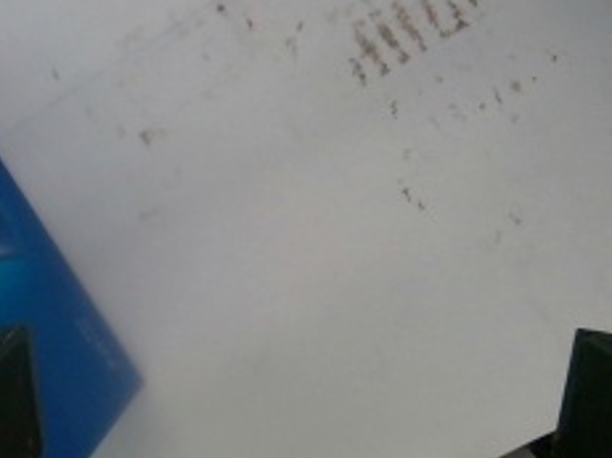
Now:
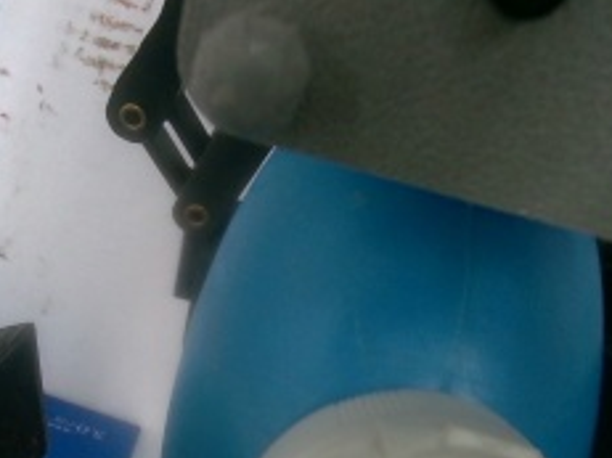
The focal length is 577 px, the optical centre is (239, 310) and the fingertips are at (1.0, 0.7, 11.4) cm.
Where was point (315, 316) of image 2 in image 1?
out of view
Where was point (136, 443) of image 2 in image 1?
[136, 395]
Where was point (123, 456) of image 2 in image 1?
[122, 399]
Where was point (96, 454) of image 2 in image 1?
[102, 382]
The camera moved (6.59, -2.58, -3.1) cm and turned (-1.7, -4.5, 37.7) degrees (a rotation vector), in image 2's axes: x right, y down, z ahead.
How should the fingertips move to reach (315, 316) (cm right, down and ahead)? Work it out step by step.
Match in image 1: out of view, so can't triangulate
Estimated depth ≈ 6.5 cm
Right of the camera = (x − centre x) × depth ÷ focal length = (315 − 239) × 6.5 ÷ 577 = 0.9 cm
Down from the camera = (y − centre y) × depth ÷ focal length = (316 − 310) × 6.5 ÷ 577 = 0.1 cm
From the fingertips = (right, down, depth) − fingertips = (0.9, 0.1, 6.5) − (1.0, 0.7, 11.4) = (-0.1, -0.6, -4.9) cm
Between the fingers? no
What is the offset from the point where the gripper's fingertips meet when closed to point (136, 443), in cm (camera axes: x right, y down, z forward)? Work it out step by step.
Match in image 1: (136, 395)
Lens distortion: small
Corrected for the turn = (136, 395) rotated by (1.7, 4.5, -37.7) degrees = (246, 409)
Shift in x = 246 − 136 = 110 px
Pixels from centre = 246 − 239 = 7 px
Depth = (focal length × move right − pixels from centre × move ahead) ÷ shift = (577 × 6.59 − 7 × (-3.1)) ÷ 110 = (3802.43 − (-21.7)) ÷ 110 = 3824.13 ÷ 110 = 34.8 cm
Right of the camera = (x − centre x) × depth ÷ focal length = (136 − 239) × 34.8 ÷ 577 = -6.2 cm
Down from the camera = (y − centre y) × depth ÷ focal length = (443 − 310) × 34.8 ÷ 577 = 8.0 cm
From the fingertips = (right, down, depth) − fingertips = (-6.2, 8.0, 34.8) − (1.0, 0.7, 11.4) = (-7.2, 7.3, 23.4) cm
Between the fingers? no
